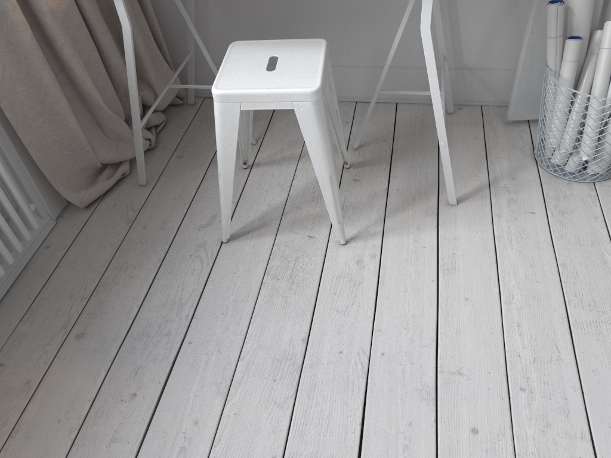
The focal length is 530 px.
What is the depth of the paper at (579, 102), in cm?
174.5
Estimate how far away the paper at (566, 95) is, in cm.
174.2
